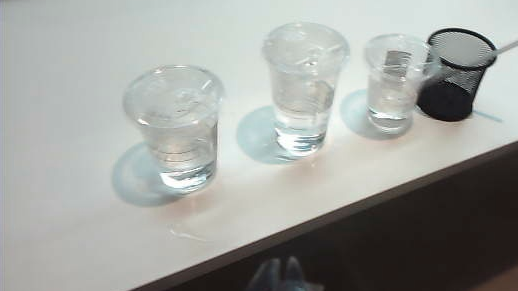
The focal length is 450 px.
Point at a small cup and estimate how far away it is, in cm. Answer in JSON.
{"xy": [172, 103], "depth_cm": 45.0}
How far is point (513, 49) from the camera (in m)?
0.782
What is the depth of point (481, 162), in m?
0.609
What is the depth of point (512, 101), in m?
0.681
